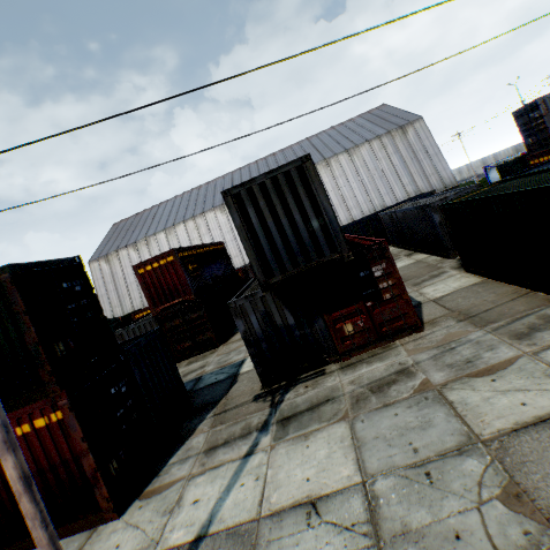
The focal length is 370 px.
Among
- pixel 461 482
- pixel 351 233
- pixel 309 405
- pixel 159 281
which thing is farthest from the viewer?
pixel 351 233

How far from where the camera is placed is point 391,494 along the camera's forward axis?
5.96 m

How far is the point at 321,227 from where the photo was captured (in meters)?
9.67

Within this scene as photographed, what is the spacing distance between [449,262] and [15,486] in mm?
18013

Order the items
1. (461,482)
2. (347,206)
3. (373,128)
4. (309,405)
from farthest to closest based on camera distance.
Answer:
(373,128) → (347,206) → (309,405) → (461,482)

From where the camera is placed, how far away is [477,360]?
8540 mm

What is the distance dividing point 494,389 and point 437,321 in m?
4.47

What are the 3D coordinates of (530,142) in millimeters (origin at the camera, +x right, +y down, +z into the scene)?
(16005, -8375, 22570)

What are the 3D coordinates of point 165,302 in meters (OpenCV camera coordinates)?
(-6.04, 1.43, 20.44)

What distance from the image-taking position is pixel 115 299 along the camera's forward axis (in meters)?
49.2

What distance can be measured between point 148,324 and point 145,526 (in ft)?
46.0

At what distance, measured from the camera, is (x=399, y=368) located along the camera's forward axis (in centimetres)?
972

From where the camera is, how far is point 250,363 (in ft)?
50.6

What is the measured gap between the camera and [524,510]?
485 centimetres

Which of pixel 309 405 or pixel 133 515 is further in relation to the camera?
pixel 309 405

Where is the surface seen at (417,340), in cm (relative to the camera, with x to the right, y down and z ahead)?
(411, 184, 1087)

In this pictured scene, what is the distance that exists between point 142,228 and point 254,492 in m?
50.3

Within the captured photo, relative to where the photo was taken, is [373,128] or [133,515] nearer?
[133,515]

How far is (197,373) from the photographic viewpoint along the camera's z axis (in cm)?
1744

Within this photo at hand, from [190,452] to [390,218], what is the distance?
72.4 feet

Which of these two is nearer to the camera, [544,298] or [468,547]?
[468,547]

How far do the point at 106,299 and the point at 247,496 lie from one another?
4743 centimetres

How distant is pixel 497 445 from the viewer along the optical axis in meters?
5.98
